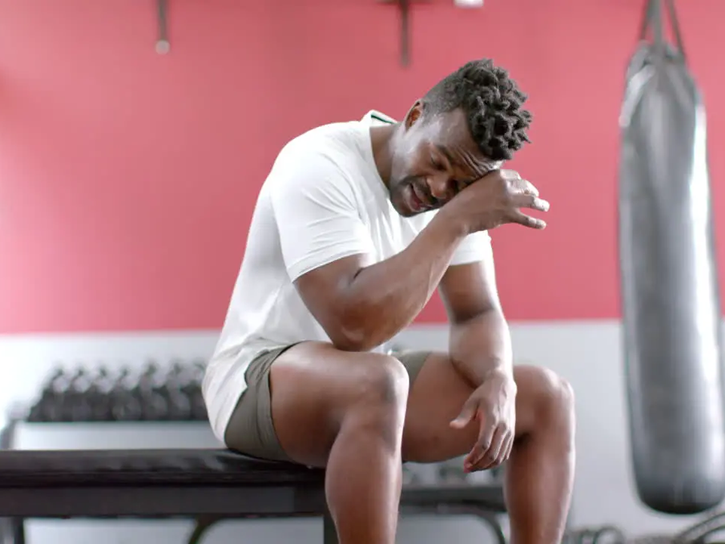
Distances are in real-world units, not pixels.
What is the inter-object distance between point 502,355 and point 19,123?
3061mm

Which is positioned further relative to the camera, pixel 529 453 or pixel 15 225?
pixel 15 225

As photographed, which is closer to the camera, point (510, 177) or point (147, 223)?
point (510, 177)

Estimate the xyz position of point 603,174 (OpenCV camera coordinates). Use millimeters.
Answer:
(970, -390, 3783)

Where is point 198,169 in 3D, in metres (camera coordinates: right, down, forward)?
(-0.66, -0.41, 3.86)

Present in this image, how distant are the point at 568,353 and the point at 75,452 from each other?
2.53 meters

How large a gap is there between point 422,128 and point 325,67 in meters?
2.56

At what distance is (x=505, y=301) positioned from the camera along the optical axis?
3.75 metres

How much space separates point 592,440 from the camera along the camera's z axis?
363 cm

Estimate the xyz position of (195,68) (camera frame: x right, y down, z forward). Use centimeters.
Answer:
(-69, -84, 391)

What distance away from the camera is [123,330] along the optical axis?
3.77m

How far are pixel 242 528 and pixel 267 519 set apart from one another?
0.10 meters

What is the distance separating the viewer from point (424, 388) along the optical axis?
144cm

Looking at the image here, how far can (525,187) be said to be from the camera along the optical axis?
135 centimetres

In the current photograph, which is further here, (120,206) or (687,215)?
(120,206)

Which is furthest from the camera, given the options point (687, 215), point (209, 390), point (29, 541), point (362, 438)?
point (29, 541)

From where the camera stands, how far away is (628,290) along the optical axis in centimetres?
265

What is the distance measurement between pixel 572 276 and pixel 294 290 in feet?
8.09

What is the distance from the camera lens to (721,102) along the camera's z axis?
381 centimetres

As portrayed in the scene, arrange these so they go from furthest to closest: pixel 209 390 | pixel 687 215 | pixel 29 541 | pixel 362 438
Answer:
pixel 29 541 → pixel 687 215 → pixel 209 390 → pixel 362 438

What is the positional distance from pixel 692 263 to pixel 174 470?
64.9 inches

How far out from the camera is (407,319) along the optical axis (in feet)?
4.30

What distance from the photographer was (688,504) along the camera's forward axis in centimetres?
246
